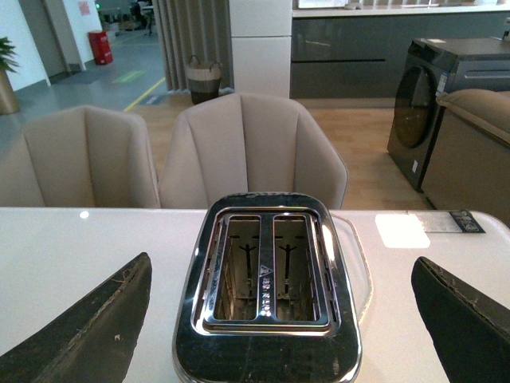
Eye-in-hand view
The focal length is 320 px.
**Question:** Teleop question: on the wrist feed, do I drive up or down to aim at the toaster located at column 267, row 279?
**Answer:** I'd say down.

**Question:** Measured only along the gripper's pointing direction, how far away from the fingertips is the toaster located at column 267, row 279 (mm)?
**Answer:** Around 144 mm forward.

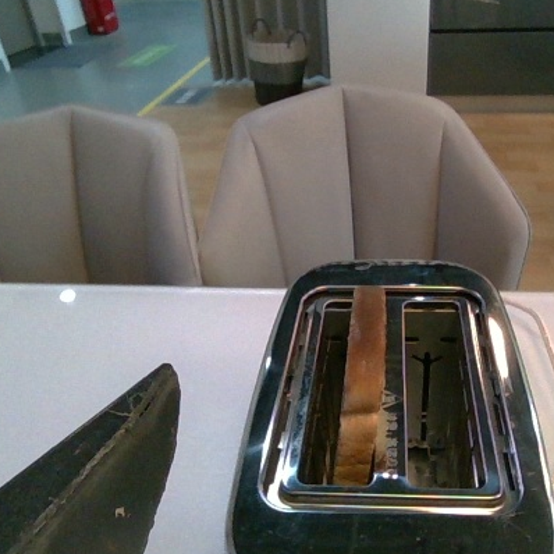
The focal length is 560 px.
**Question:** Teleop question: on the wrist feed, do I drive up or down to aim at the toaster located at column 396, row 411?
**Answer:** I'd say down.

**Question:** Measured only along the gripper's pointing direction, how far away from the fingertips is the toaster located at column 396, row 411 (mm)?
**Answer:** Around 144 mm forward.

